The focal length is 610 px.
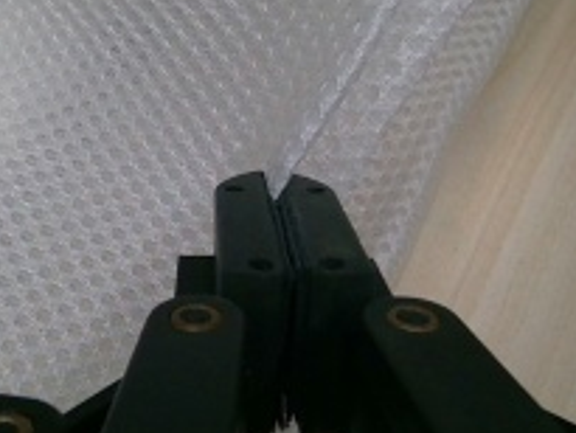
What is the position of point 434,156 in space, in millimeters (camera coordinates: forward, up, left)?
(147, 14, -34)

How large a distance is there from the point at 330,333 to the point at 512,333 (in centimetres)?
7.8

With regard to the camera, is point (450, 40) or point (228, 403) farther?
point (450, 40)

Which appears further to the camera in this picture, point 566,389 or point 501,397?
point 566,389

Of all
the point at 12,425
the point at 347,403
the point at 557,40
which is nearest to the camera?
the point at 12,425

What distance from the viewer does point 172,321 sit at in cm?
7.4

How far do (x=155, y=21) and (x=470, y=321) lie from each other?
0.097m

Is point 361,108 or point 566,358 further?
point 566,358

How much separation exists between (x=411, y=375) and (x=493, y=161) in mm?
101

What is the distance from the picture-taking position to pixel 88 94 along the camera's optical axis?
127 mm

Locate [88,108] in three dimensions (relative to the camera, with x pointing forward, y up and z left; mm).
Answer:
(126, 23, 42)

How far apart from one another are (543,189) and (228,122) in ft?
0.267

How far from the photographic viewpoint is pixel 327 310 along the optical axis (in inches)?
3.16

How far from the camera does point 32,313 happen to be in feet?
0.353

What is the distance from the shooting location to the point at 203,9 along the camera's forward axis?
128mm

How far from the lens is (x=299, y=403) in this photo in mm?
84

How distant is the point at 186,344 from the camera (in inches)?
2.72

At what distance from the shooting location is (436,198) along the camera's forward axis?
0.149m

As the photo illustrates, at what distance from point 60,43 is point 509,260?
0.114 metres

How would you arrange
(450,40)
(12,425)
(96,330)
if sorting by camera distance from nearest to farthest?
(12,425) < (96,330) < (450,40)

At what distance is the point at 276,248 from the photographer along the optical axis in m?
0.087

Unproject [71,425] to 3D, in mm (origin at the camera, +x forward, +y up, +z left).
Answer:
(63, -23, 23)
